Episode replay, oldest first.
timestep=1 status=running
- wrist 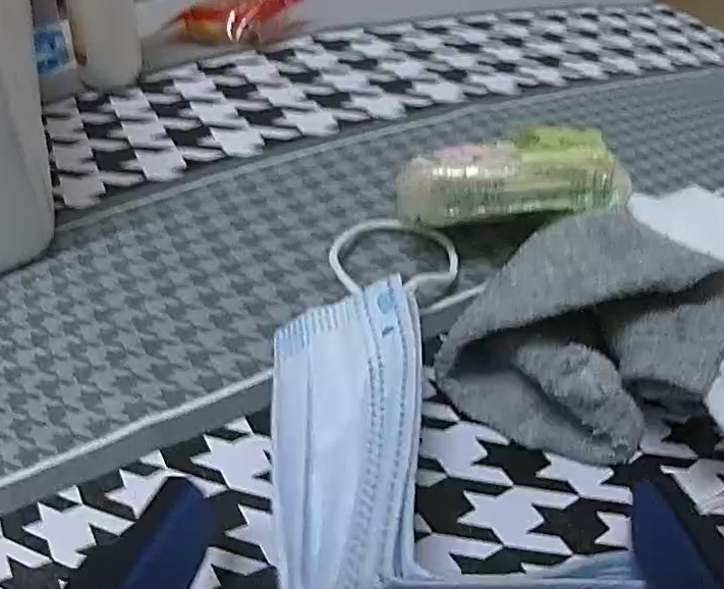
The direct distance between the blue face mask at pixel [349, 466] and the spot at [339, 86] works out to 23 centimeters.
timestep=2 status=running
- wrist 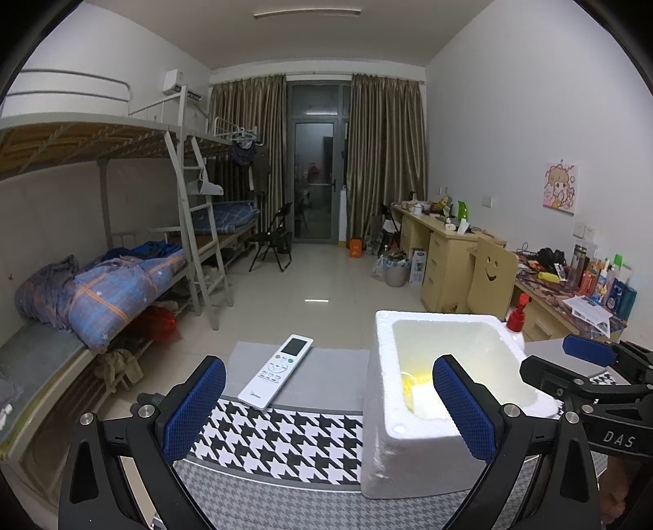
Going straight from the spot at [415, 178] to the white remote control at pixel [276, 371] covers 361 centimeters.
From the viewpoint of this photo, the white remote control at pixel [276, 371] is 38 centimeters away.
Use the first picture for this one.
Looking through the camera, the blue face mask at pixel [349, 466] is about 12 centimeters away.
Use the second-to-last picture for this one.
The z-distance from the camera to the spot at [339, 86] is 30 centimeters.
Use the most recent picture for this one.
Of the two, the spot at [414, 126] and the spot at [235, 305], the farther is the spot at [414, 126].
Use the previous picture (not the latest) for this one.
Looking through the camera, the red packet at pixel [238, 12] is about 34 centimeters away.
